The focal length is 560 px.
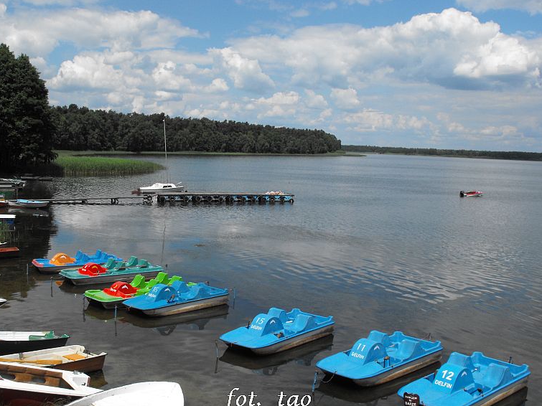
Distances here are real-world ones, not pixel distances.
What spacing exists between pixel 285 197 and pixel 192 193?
12.7 m

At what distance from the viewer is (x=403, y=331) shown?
25.5 m

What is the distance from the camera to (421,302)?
30.2 meters

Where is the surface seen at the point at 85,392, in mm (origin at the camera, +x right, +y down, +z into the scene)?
(-5183, 5316, 15464)

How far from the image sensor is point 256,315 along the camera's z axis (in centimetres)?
2495

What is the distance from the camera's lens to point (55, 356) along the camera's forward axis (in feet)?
58.4

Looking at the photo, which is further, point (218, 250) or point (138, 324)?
point (218, 250)

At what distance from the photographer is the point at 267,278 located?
33339 mm

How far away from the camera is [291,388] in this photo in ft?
62.2

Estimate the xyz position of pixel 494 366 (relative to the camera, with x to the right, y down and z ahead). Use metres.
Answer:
(7.53, 5.53, 19.25)

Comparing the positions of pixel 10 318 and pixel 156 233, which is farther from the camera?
pixel 156 233

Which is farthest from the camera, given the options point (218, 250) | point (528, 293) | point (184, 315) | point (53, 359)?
point (218, 250)

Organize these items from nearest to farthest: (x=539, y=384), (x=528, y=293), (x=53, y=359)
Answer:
(x=53, y=359) → (x=539, y=384) → (x=528, y=293)

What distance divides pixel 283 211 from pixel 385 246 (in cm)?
2198

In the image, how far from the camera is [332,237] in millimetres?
48961

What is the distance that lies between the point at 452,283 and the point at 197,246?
1813cm

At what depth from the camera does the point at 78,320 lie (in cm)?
2425

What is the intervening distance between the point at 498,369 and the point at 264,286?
14760 mm

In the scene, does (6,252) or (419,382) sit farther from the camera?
(6,252)

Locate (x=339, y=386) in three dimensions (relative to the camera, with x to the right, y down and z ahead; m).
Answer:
(2.31, 6.27, 19.19)

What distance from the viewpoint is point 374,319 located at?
26777mm

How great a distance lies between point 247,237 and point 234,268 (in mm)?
11453

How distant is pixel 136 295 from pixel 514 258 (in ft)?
100
